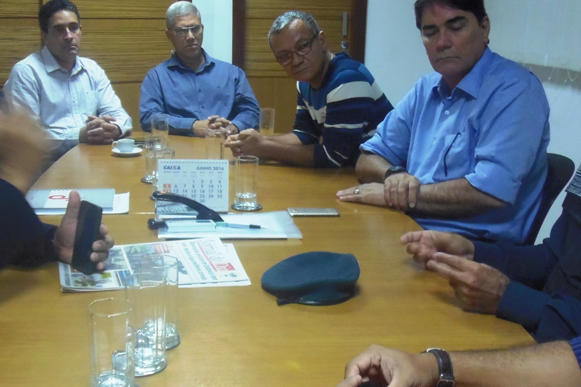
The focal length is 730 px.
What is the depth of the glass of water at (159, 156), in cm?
222.1
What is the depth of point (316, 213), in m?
2.032
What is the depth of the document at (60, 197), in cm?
204.1
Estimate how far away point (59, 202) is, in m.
2.117
